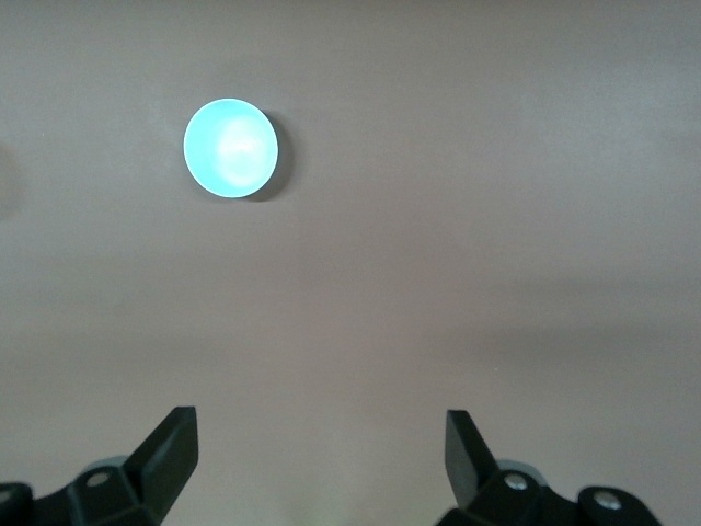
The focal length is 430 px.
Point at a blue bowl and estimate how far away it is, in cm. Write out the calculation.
Location: (230, 147)
Edges: (231, 99), (231, 197)
Apparent span = 197 - 99 = 98 px
Actual span ≈ 12.2 cm
Depth = focal length · actual span / apparent span = 430 · 12.2 / 98 = 53.5 cm
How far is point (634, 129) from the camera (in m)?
0.534
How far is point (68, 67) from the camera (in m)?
0.565
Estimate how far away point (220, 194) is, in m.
0.549
